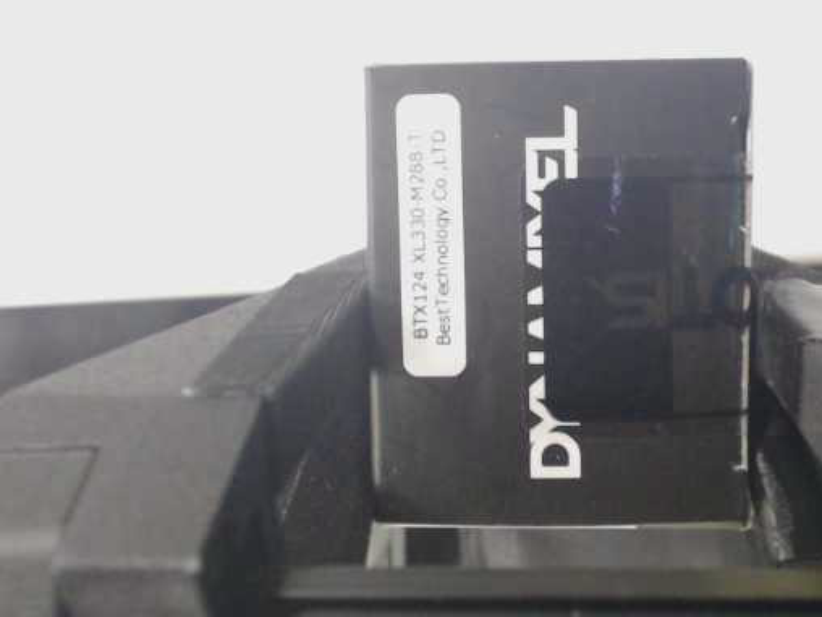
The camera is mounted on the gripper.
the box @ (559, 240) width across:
48 mm
